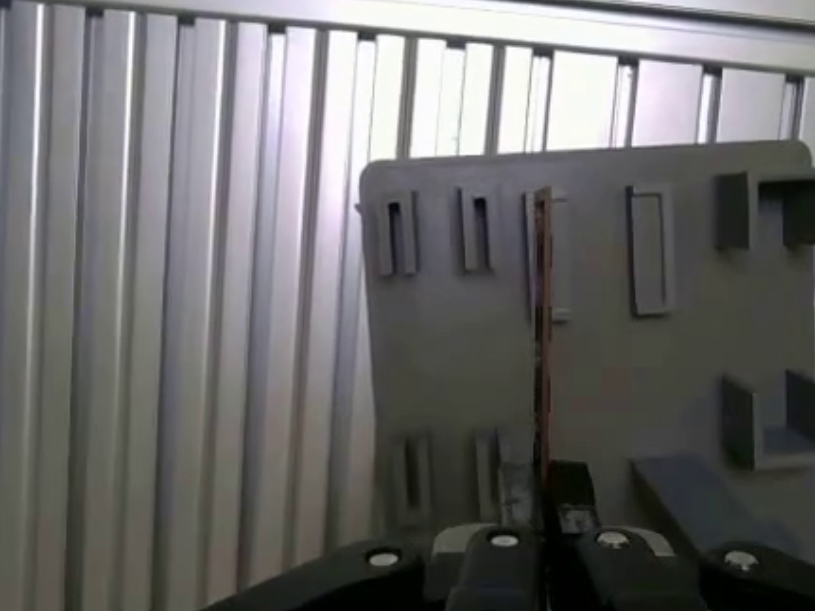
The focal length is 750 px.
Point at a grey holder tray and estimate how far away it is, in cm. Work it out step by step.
Position in the image: (683, 246)
Endpoints: (372, 351), (813, 347)
Span in pixels = sqrt((813 - 372)^2 + (351 - 347)^2) = 441 px
Real span ≈ 20.6 cm
Depth = focal length * real span / span in pixels = 750 * 20.6 / 441 = 35.0 cm
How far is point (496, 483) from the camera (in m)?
0.34
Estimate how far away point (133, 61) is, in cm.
32.9
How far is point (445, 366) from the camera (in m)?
0.34
